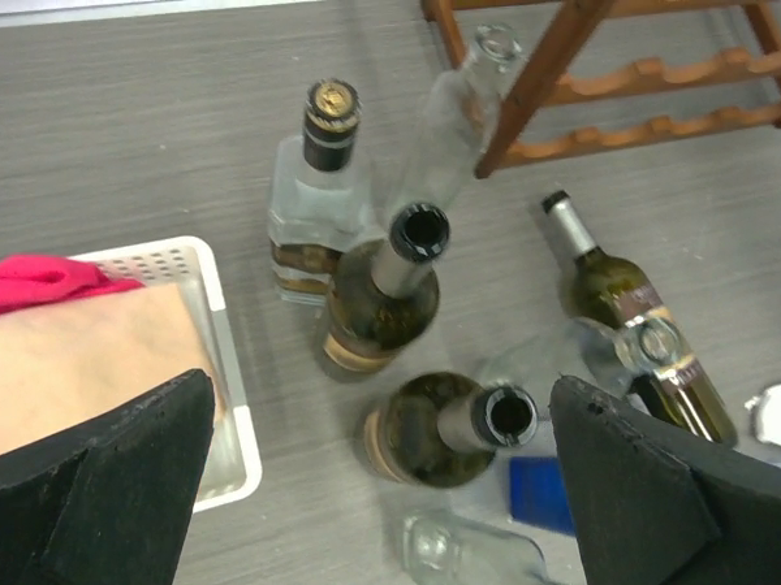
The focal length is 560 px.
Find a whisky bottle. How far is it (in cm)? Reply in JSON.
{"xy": [383, 286], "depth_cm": 31.5}
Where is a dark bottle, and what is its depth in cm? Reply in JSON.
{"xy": [436, 429], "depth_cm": 31.5}
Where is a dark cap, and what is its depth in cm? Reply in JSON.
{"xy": [422, 226], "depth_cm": 26.6}
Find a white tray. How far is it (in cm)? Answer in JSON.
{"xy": [176, 259], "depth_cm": 47.2}
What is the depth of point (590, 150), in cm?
63.1
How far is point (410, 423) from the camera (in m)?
0.33
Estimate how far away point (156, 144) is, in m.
0.56
